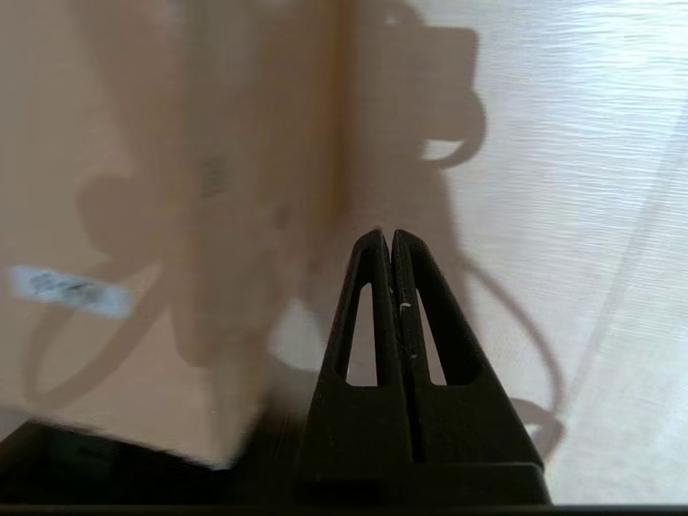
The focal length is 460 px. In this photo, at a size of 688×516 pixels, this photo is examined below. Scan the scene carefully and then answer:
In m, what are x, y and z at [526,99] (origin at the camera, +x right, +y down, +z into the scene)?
(0.094, -0.082, 0.237)

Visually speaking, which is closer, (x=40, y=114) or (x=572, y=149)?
(x=40, y=114)

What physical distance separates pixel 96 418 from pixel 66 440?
0.735ft

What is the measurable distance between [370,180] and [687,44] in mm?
169

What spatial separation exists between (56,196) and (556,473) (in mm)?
408

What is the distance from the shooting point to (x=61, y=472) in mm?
314

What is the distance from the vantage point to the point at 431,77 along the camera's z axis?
0.243 metres

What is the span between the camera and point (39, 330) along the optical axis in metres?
0.145

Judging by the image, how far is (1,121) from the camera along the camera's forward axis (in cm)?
11.9

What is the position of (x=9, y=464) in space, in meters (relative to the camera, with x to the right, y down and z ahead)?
(-0.228, 0.140, 0.314)

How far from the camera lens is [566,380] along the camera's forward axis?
32.9cm

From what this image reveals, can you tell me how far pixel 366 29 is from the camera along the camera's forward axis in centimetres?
23.8

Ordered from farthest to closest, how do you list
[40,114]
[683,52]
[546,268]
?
[546,268] > [683,52] > [40,114]

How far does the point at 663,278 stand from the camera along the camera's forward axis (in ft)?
0.885

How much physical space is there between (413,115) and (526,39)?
0.216 ft

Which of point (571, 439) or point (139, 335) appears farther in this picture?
point (571, 439)

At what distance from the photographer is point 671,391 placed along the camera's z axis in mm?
310

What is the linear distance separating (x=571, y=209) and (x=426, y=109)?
10.1 cm

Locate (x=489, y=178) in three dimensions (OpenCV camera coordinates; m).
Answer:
(0.084, -0.046, 0.265)

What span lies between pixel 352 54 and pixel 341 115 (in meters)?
0.033

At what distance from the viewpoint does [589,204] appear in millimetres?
257

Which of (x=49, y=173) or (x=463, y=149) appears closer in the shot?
(x=49, y=173)

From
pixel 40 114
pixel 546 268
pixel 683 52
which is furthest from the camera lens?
pixel 546 268
